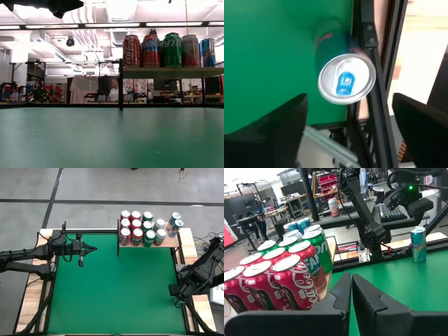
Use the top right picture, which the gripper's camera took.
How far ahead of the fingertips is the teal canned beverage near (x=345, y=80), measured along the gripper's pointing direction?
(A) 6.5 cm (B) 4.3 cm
B
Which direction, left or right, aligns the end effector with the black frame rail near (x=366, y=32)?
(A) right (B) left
A
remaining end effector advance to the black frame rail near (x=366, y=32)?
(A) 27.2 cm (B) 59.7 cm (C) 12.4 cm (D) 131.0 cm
C
